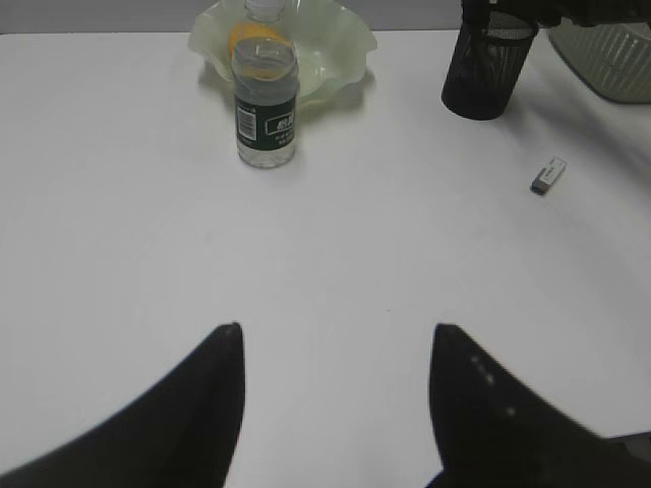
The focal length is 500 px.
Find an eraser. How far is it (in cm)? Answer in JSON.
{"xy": [550, 173], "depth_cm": 51.4}
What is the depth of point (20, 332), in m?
0.368
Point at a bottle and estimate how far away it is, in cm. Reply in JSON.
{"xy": [265, 66], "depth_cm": 43.0}
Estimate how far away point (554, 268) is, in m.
0.446
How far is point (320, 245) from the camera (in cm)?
44.4
